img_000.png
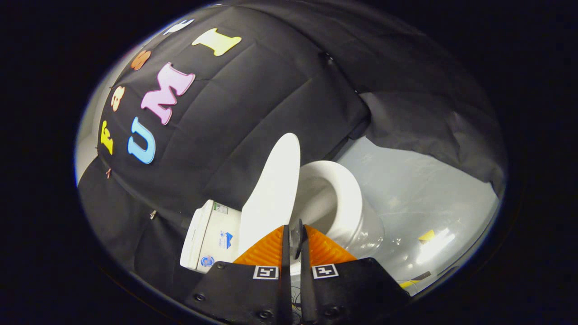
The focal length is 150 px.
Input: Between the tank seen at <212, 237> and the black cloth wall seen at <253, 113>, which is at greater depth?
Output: the black cloth wall
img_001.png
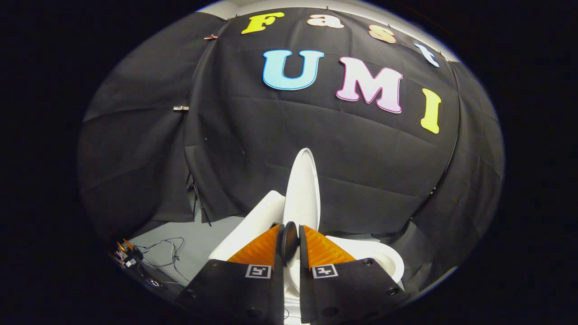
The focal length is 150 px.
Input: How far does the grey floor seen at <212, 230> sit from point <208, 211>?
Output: 19.4 cm
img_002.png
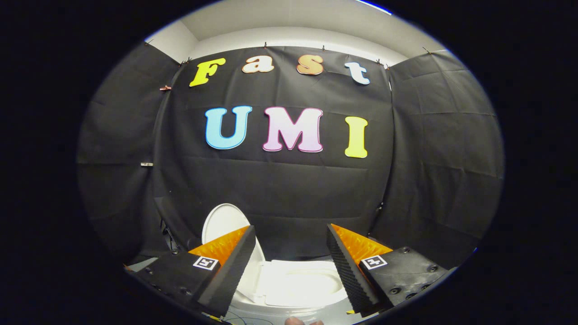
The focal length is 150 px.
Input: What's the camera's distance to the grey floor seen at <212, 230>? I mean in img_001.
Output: 95.1 cm
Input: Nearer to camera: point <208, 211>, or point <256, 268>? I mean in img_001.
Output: point <256, 268>
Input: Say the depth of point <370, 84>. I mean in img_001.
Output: 58.1 cm
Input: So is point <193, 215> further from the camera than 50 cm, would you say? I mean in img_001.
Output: yep
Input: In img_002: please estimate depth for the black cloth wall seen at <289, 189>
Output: 91.4 cm
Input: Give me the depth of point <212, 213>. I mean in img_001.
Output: 105.1 cm
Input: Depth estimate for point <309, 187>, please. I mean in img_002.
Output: 91.2 cm
